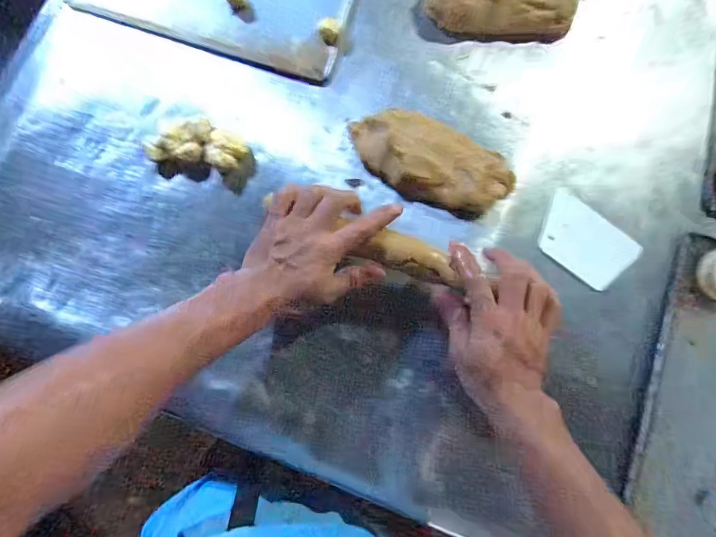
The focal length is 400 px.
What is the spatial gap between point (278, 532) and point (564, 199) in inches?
18.05

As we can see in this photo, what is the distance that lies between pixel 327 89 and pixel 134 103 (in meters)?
0.237

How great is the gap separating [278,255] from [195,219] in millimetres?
153

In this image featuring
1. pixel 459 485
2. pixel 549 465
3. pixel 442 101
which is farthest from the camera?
pixel 442 101

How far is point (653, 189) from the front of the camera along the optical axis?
0.494 meters

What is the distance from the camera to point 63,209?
0.468 meters

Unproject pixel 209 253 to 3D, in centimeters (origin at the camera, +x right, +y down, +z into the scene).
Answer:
(-17.4, -1.8, 47.6)

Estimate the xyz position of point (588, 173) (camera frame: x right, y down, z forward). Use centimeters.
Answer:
(27.6, -11.4, 48.5)

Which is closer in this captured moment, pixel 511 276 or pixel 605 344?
pixel 511 276

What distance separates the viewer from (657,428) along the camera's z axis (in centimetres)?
43.0

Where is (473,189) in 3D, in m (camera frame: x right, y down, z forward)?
(0.128, -0.088, 0.450)

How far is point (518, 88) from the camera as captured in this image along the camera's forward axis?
50.3cm

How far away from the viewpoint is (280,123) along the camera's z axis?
50.6 cm

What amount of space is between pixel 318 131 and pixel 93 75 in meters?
0.280

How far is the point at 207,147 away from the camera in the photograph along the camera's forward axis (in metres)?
0.464

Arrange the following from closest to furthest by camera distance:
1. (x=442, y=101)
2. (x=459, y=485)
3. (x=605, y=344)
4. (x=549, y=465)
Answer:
(x=549, y=465) → (x=459, y=485) → (x=605, y=344) → (x=442, y=101)

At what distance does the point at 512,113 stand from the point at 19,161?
588 mm

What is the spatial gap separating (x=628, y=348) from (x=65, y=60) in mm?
744

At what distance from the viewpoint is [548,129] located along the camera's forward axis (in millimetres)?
494

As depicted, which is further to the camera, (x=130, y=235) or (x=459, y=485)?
(x=130, y=235)

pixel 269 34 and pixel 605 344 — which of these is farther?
pixel 269 34

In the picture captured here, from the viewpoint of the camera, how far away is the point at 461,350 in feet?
1.325

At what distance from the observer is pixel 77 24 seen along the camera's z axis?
49.6cm
